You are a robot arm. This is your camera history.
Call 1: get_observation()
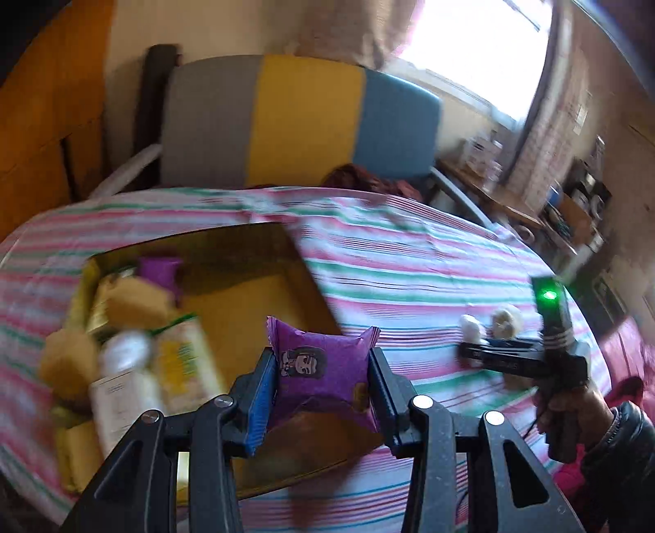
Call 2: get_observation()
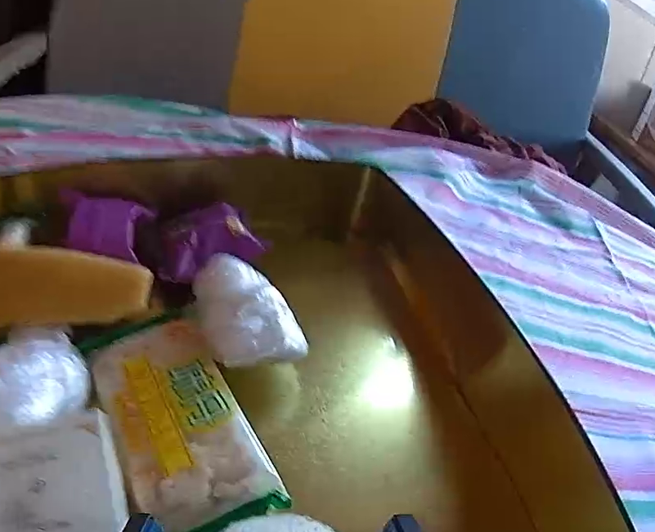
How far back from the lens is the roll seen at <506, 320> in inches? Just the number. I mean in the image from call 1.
12
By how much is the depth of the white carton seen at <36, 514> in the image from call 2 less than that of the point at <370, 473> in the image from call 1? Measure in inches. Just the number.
3
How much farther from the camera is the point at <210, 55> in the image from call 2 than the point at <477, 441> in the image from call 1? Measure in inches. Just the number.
32
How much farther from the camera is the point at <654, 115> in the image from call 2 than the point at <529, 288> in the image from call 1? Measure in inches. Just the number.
26
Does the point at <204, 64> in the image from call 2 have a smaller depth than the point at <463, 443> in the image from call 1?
no
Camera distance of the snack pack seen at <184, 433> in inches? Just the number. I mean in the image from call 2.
7
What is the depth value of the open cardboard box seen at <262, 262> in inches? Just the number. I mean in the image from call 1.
13
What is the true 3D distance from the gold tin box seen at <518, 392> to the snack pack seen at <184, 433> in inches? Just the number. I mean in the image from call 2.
6
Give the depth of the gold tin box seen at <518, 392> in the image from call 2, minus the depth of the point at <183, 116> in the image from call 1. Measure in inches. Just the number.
-18
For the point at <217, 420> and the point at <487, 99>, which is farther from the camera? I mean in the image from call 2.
point at <487, 99>
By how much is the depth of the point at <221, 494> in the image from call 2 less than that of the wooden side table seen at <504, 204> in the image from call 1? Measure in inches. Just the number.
27
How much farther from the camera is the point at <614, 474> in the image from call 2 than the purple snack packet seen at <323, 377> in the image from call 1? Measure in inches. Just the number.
5
